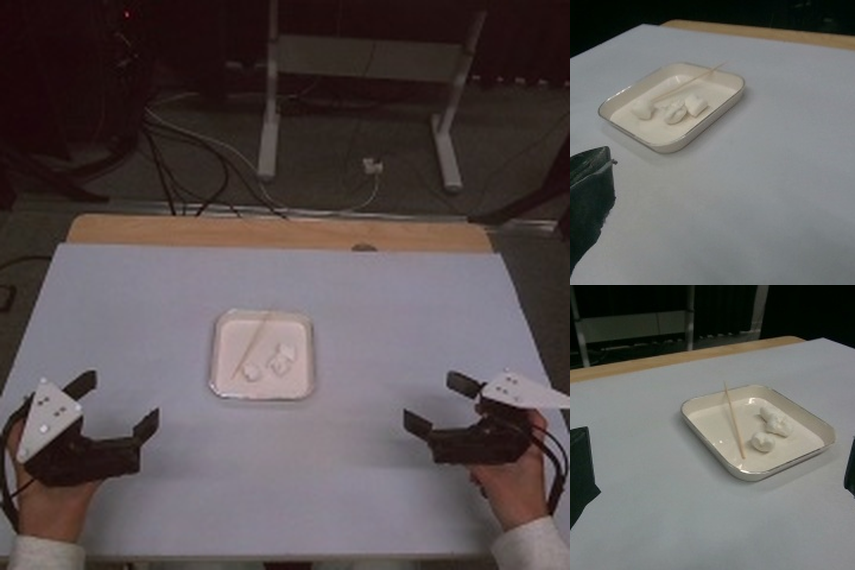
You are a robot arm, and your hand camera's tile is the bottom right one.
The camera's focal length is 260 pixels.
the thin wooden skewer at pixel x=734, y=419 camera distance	34 centimetres
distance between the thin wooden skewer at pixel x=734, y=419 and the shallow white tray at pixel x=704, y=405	5 centimetres
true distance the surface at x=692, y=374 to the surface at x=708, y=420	14 centimetres
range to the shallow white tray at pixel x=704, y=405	36 centimetres
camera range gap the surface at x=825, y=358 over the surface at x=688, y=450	27 centimetres
